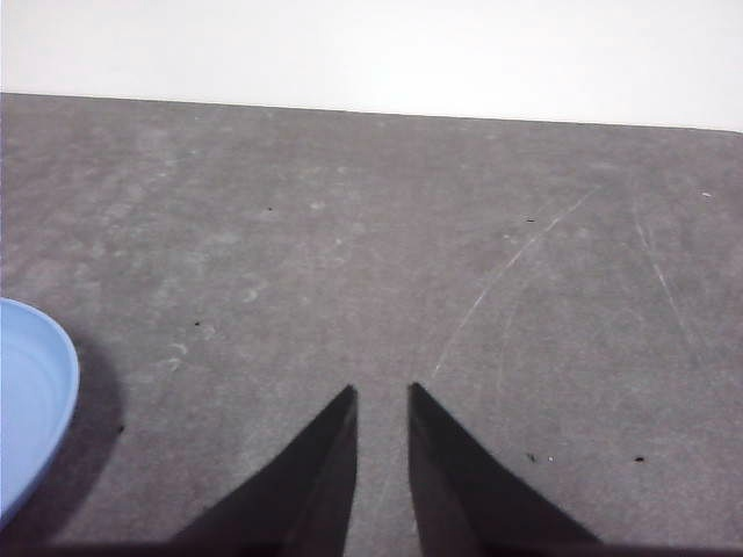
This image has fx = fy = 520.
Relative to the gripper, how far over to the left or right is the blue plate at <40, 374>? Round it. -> Left: 7 inches.
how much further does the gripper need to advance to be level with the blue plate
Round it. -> Roughly 5 inches.
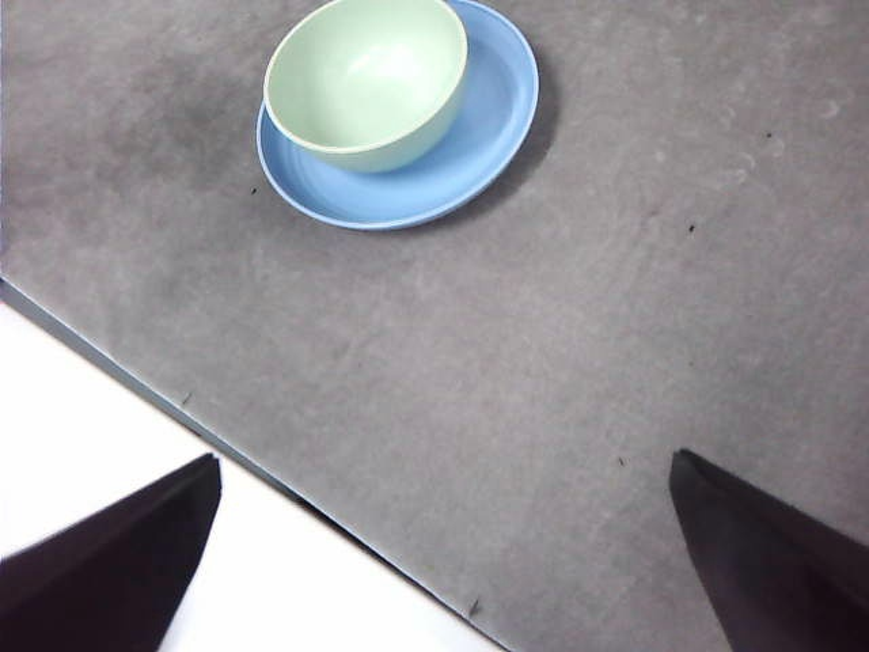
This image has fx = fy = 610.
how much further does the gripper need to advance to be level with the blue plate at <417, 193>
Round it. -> Roughly 12 inches.
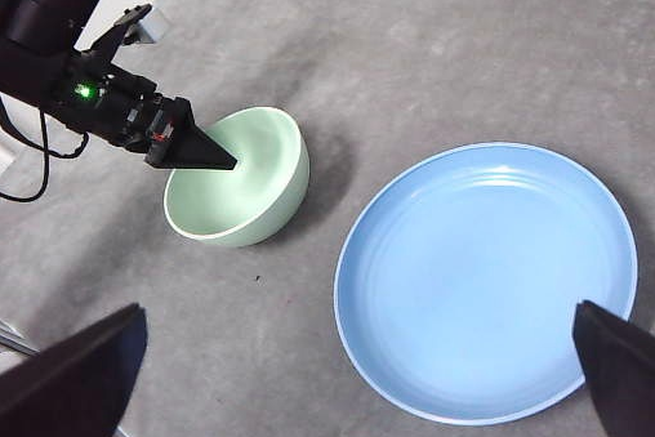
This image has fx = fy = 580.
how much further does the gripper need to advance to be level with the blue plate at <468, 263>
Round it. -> Roughly 10 inches.
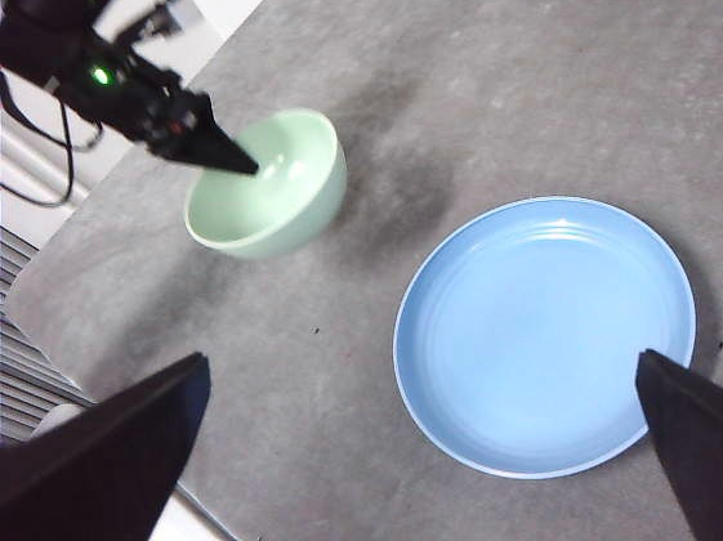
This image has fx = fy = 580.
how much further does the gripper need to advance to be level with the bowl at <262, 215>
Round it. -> Roughly 14 inches.
